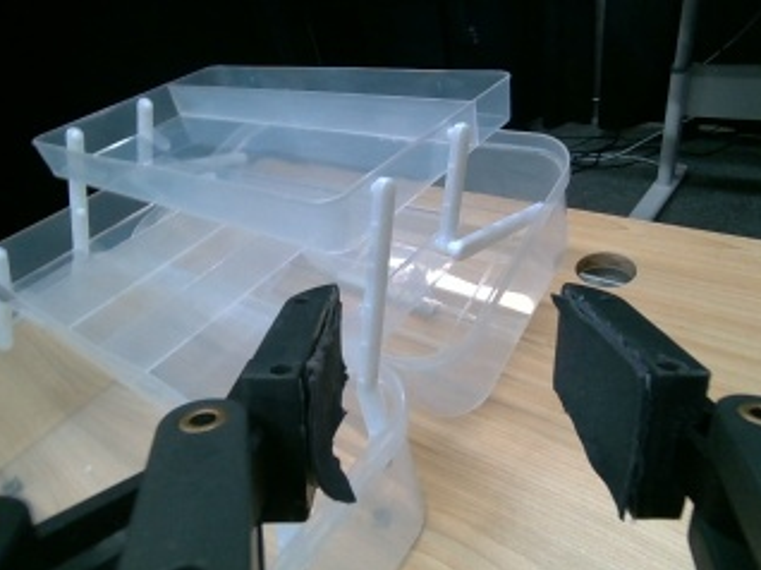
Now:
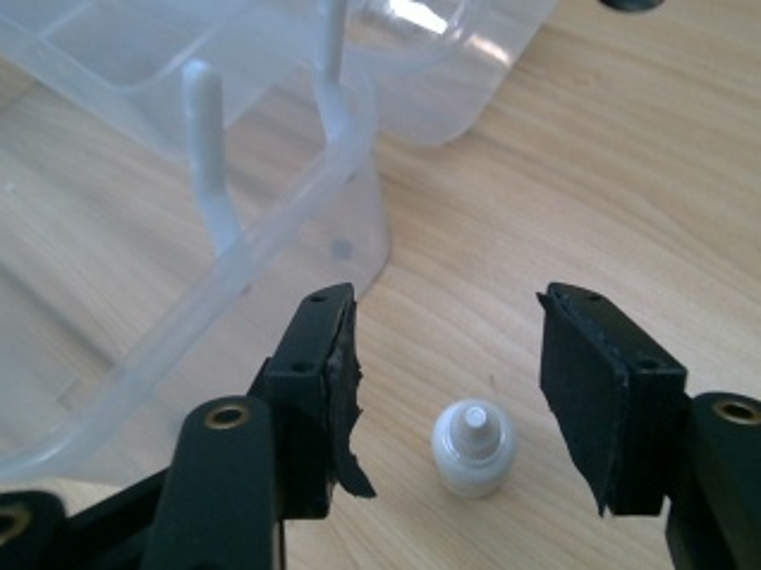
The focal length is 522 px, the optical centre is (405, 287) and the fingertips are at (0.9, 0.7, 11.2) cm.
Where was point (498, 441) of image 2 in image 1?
out of view
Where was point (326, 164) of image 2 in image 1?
[369, 455]
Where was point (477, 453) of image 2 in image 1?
out of view
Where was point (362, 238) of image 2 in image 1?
[400, 505]
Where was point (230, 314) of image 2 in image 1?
out of view
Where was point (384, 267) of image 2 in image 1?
[421, 533]
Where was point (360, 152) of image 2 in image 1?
[397, 440]
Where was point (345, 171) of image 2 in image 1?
[385, 459]
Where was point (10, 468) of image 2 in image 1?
out of view
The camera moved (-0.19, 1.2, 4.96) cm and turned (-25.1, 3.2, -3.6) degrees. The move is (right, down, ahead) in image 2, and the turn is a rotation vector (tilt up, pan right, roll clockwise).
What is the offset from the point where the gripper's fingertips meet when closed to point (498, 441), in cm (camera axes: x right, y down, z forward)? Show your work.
Same point in image 1: out of view, so can't triangulate
Depth ≈ 17.9 cm
Right of the camera = (x - centre x) · depth / focal length = (498 - 405) · 17.9 / 522 = 3.2 cm
Down from the camera = (y - centre y) · depth / focal length = (441 - 287) · 17.9 / 522 = 5.3 cm
Offset = (right, down, depth) - fingertips = (3.2, 5.3, 17.9) - (0.9, 0.7, 11.2) = (2.3, 4.6, 6.7) cm
Between the fingers? no
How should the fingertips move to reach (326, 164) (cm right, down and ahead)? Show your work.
Same point in image 1: (369, 455)
Lens distortion: small
Corrected for the turn = (369, 455) rotated by (25.1, -3.2, 3.6) degrees = (338, 217)
Disparity in y = 217 - 164 = 53 px
Pixels from centre = 217 - 287 = -70 px
Depth = (focal length · move down - pixels from centre · move ahead) / disparity = (522 · 1.2 - (-70) · 4.96) / 53 = (626.4 - (-347.2)) / 53 = 973.6 / 53 = 18.4 cm
Right of the camera = (x - centre x) · depth / focal length = (326 - 405) · 18.4 / 522 = -2.8 cm
Down from the camera = (y - centre y) · depth / focal length = (164 - 287) · 18.4 / 522 = -4.3 cm
Offset = (right, down, depth) - fingertips = (-2.8, -4.3, 18.4) - (0.9, 0.7, 11.2) = (-3.7, -5.0, 7.2) cm
Between the fingers? no
